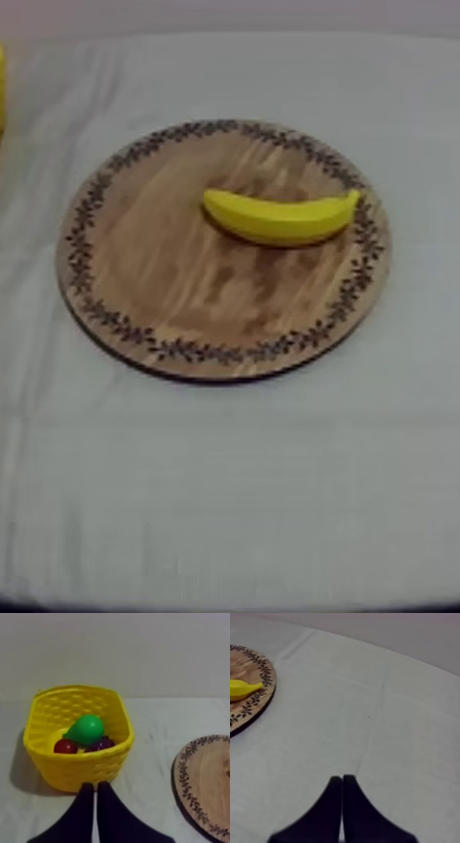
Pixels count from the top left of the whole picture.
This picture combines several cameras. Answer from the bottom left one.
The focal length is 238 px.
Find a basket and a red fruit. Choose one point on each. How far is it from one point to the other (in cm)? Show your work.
Basket: pixel (79, 768), depth: about 35.7 cm
Red fruit: pixel (65, 746), depth: about 46.7 cm
Offset across the image: about 4.1 cm
Depth offset = 46.7 - 35.7 = 11.0 cm
Straight-line distance = sqrt(offset across the image^2 + depth offset^2) = sqrt(4.1^2 + 11.0^2) = 11.7 cm
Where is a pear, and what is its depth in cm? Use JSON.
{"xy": [85, 728], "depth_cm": 48.5}
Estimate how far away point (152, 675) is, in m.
0.66
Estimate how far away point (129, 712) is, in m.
0.64
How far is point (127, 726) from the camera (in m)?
0.41
